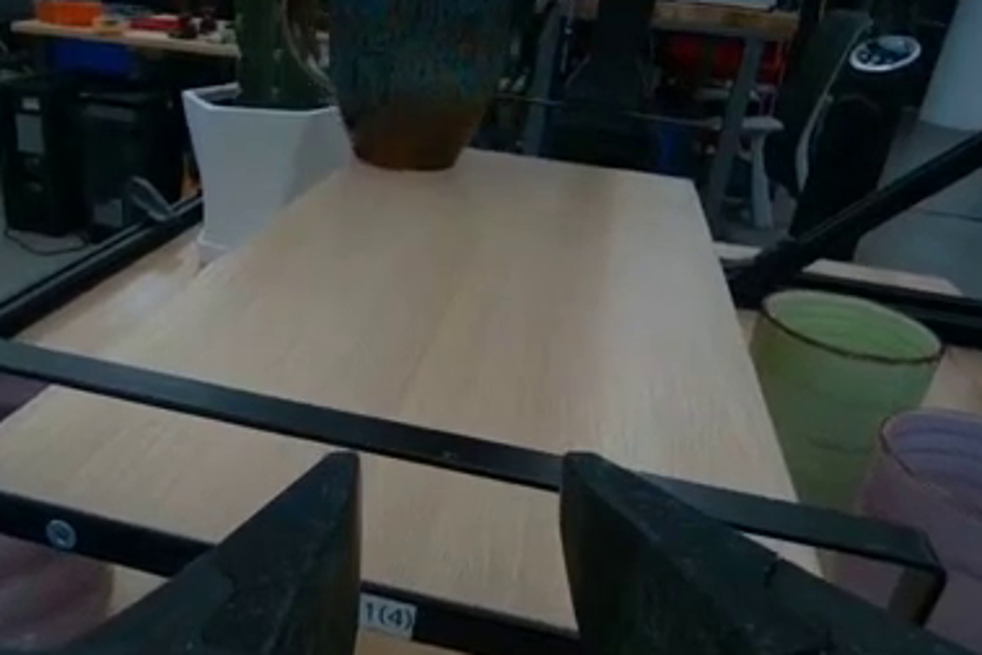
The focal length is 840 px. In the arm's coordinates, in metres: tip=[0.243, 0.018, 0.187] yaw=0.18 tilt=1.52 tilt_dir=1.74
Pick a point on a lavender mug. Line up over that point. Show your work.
Lavender mug: at (42, 588)
Going straight down, the gripper lands: below the image
Gap right in the image ≈ -0.097 m
Gap up in the image ≈ 0.093 m
Image right, in the arm's axes = (cos(yaw), sin(yaw)) = (cos(0.18), sin(0.18)) = (0.984, 0.179)
Image up, in the arm's axes = (-sin(yaw), cos(yaw)) = (-0.179, 0.984)
Move = gap right × image right + gap up × image up = -0.097 × (0.984, 0.179) + 0.093 × (-0.179, 0.984) = (-0.112, 0.074) m
Target = tip + move = (0.243, 0.018) + (-0.112, 0.074) = (0.131, 0.092) m
Length of the move = √((-0.112)² + 0.074²) = 0.134 m
Lined up before moving (within 0.02 m)? 0.134 ≥ 0.02, so no
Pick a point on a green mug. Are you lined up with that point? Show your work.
Green mug: at (848, 358)
Going straight down, the gripper lands: below the image
Gap right in the image ≈ 0.219 m
Gap up in the image ≈ 0.280 m
Image right, in the arm's axes = (cos(yaw), sin(yaw)) = (cos(0.18), sin(0.18)) = (0.984, 0.179)
Image up, in the arm's axes = (-sin(yaw), cos(yaw)) = (-0.179, 0.984)
Move = gap right × image right + gap up × image up = 0.219 × (0.984, 0.179) + 0.280 × (-0.179, 0.984) = (0.165, 0.315) m
Target = tip + move = (0.243, 0.018) + (0.165, 0.315) = (0.408, 0.333) m
Length of the move = √(0.165² + 0.315²) = 0.356 m
Lined up (within 0.02 m)? 0.356 ≥ 0.02, so no
